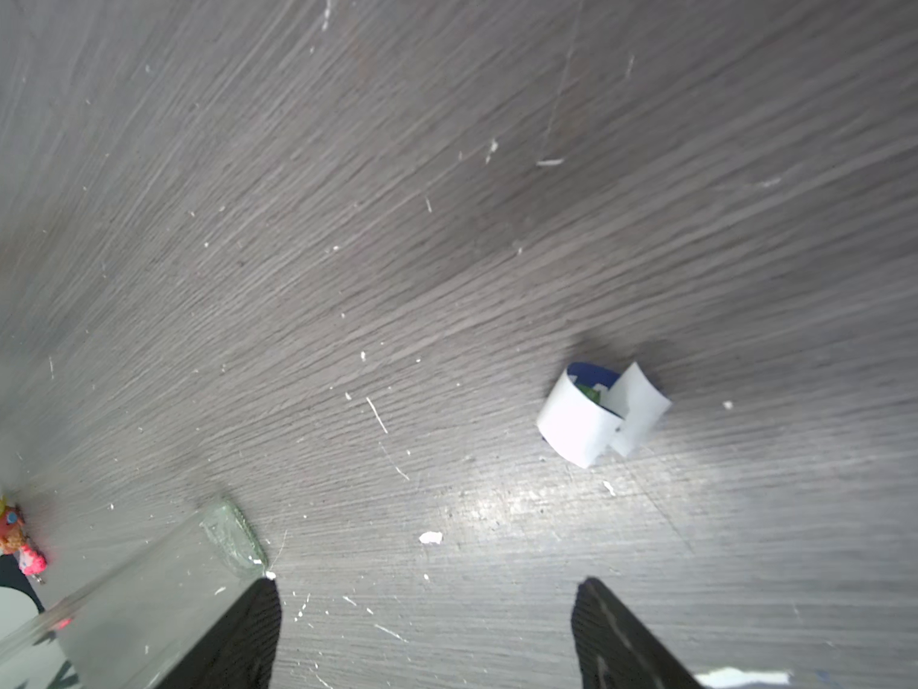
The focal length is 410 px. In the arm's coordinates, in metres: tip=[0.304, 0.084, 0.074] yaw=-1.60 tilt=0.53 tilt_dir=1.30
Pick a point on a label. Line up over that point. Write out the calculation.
Label: at (603, 414)
Spot straight below the gripper: (525, 462)
Gap right in the image ≈ 0.024 m
Gap up in the image ≈ 0.029 m
Image right, in the arm's axes = (cos(yaw), sin(yaw)) = (cos(-1.60), sin(-1.60)) = (-0.029, -1.000)
Image up, in the arm's axes = (-sin(yaw), cos(yaw)) = (1.000, -0.029)
Move = gap right × image right + gap up × image up = 0.024 × (-0.029, -1.000) + 0.029 × (1.000, -0.029) = (0.028, -0.025) m
New position = tip + move = (0.304, 0.084) + (0.028, -0.025) = (0.332, 0.059) m
Length of the move = √(0.028² + (-0.025)²) = 0.038 m
Lined up before moving (within 0.02 m)? 0.038 ≥ 0.02, so no
